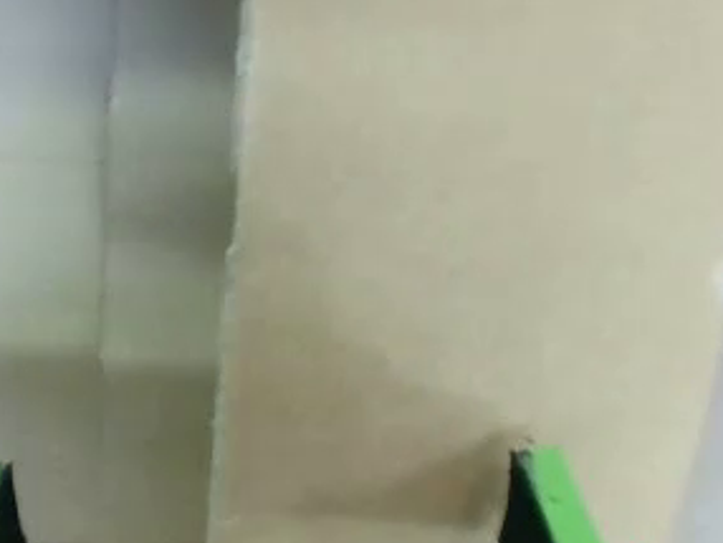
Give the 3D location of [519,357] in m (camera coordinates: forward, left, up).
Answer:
(0.151, -0.026, -0.014)

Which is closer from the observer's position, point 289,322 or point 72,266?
point 289,322

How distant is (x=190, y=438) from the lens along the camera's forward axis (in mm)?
270

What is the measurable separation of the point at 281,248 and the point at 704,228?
0.310ft

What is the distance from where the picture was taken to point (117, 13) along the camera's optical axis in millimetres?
229

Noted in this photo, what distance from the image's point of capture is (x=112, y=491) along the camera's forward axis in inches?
10.51

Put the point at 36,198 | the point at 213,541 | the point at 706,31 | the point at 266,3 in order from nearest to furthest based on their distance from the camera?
the point at 266,3, the point at 213,541, the point at 706,31, the point at 36,198

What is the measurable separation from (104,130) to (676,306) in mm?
152

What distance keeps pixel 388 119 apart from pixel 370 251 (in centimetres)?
1.8

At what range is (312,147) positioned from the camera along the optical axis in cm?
11.8

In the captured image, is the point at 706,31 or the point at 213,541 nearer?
the point at 213,541

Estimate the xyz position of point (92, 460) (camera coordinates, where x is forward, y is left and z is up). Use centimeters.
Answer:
(26.3, 7.9, -5.8)

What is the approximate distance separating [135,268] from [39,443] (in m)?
0.061

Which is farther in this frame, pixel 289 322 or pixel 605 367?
pixel 605 367

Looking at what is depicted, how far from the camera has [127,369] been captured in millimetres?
258

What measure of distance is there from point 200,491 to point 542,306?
0.160 meters

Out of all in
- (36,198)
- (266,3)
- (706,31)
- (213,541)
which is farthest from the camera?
(36,198)

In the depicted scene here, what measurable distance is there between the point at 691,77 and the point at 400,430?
0.271 feet

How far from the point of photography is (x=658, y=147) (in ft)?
0.518

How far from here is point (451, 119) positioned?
0.129 m

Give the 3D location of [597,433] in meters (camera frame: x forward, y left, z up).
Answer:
(0.170, -0.045, -0.031)

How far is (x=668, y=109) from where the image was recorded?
0.515 ft

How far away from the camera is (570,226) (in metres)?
0.149
